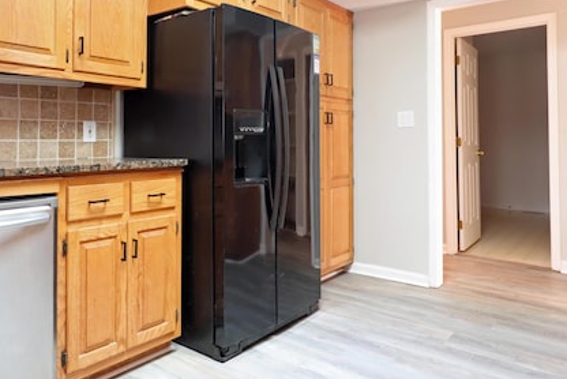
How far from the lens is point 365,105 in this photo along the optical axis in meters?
3.68

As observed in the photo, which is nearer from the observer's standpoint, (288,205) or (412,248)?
(288,205)

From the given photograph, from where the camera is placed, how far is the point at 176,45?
2212 mm

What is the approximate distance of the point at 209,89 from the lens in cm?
209

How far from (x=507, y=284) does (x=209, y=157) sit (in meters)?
2.68

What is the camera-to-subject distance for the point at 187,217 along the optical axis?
7.42ft

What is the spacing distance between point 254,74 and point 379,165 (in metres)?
1.75

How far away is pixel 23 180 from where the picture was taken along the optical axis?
5.00ft

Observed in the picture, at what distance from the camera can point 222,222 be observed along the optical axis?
2.14m

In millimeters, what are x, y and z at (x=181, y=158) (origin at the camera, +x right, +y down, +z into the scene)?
(-531, -161, 2216)

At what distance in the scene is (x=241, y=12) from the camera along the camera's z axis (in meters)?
2.13

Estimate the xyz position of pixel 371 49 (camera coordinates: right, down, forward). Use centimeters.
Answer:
(72, -116, 361)

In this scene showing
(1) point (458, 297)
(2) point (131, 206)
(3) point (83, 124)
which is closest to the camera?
(2) point (131, 206)

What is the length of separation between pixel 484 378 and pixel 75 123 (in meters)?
2.37

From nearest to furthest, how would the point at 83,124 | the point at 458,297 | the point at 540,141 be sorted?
the point at 83,124 < the point at 458,297 < the point at 540,141

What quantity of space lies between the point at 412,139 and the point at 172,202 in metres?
2.10

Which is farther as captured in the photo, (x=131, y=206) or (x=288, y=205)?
(x=288, y=205)

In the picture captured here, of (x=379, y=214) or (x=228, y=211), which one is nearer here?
(x=228, y=211)

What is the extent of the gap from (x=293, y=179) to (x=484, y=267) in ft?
7.81

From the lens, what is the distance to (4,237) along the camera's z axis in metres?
1.47

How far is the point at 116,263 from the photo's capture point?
1892mm

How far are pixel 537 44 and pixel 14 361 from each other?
24.9ft

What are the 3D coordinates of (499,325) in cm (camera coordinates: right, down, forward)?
(126, 79, 281)
